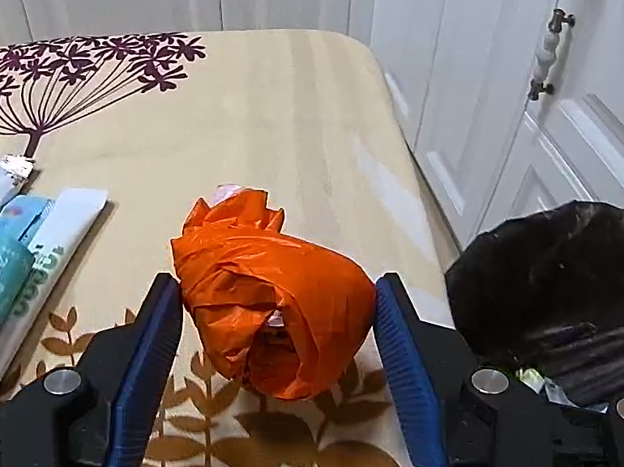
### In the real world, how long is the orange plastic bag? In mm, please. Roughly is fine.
approximately 50 mm

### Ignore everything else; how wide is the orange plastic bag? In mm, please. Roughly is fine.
approximately 35 mm

